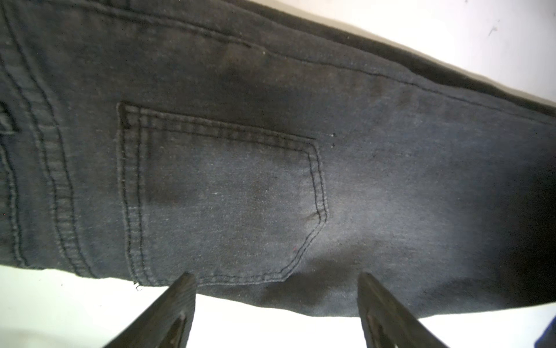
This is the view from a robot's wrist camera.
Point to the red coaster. not in the image
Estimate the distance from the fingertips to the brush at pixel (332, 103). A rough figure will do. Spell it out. not in view
is the back pocket at pixel (222, 196) left of the jaws
Yes or no? yes
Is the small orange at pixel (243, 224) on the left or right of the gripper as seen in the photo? small orange not visible
